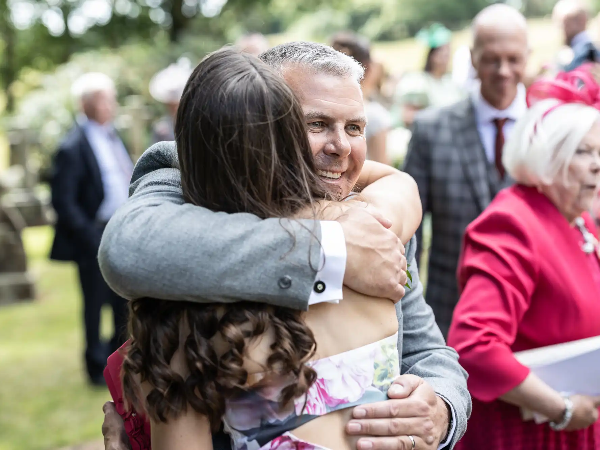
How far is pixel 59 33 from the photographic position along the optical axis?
23.3 m

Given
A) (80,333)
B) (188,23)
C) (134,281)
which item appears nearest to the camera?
(134,281)

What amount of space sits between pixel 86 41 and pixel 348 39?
19757 millimetres

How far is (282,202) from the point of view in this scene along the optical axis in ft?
4.91

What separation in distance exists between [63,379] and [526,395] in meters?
4.98

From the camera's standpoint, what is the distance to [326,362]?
4.80ft

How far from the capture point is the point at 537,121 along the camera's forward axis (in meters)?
2.67

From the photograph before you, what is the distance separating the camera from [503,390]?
7.73 ft

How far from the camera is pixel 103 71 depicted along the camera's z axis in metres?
14.9

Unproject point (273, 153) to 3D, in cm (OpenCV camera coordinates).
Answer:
(-5, -14, 142)

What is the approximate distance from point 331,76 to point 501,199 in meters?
1.17

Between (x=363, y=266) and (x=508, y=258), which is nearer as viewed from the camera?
(x=363, y=266)

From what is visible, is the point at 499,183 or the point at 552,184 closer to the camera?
the point at 552,184

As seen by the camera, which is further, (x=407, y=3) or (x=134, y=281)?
(x=407, y=3)

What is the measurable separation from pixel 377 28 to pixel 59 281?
114 feet

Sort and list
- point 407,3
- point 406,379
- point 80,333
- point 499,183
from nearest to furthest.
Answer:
point 406,379, point 499,183, point 80,333, point 407,3

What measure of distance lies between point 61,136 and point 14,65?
38.5 ft

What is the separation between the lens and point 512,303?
2.38m

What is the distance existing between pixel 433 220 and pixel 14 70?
24.5m

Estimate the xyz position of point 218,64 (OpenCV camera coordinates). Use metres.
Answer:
(-0.17, -0.33, 1.46)

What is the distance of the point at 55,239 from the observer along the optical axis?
238 inches

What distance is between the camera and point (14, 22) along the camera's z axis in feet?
78.5

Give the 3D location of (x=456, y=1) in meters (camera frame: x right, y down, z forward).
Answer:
(8.97, -12.82, 40.55)
